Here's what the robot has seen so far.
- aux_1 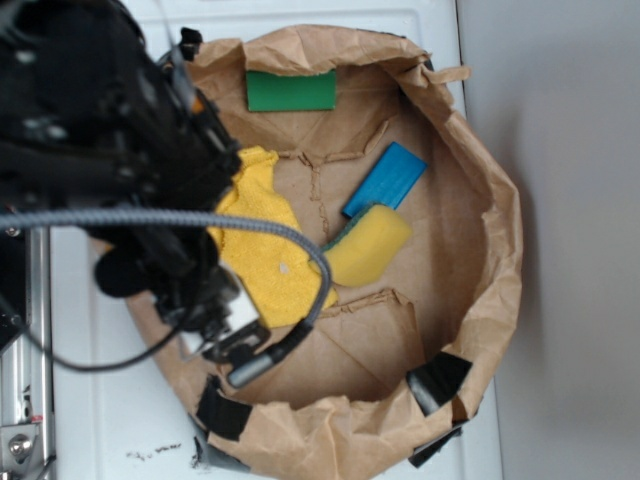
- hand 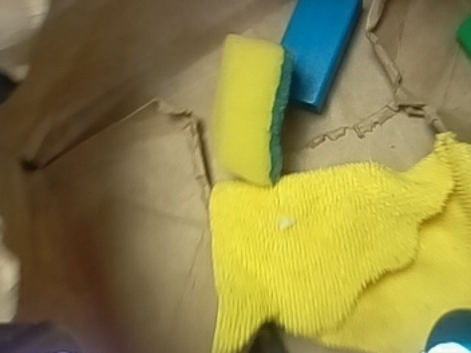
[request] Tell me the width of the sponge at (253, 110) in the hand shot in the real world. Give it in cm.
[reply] The real-world width of the sponge at (253, 110) in the hand shot is close to 3.2 centimetres.
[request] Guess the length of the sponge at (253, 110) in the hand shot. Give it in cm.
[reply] A ruler laid along the sponge at (253, 110) in the hand shot would read about 6.3 centimetres.
